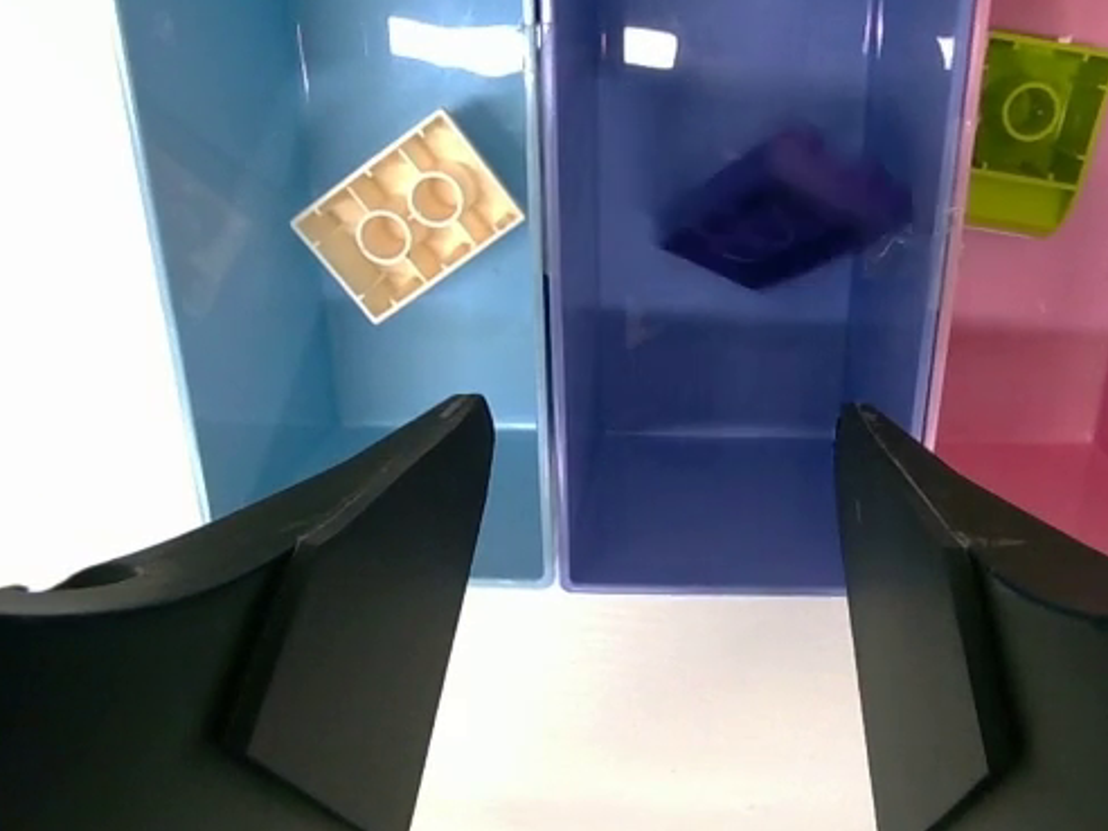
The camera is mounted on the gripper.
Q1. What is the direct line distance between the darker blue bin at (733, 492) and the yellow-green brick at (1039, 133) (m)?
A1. 0.113 m

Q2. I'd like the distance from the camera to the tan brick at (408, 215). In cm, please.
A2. 20.9 cm

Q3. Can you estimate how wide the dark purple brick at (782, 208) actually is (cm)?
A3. 4.8 cm

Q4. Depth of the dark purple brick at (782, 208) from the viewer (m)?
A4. 0.221 m

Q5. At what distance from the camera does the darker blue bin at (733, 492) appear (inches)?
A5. 8.9 in

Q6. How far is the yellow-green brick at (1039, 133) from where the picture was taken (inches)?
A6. 7.9 in

